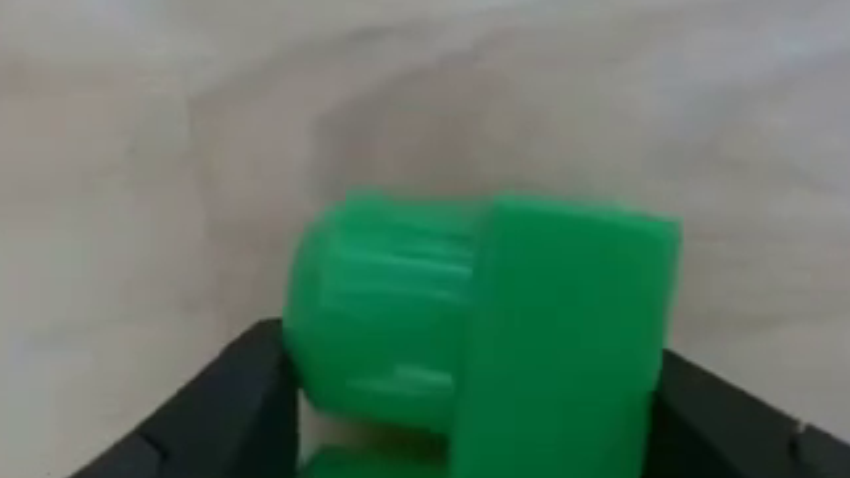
Input: Estimate how far the green block at 481,405 sits to the left or right of the gripper tips.
Output: Right: 0.3 cm.
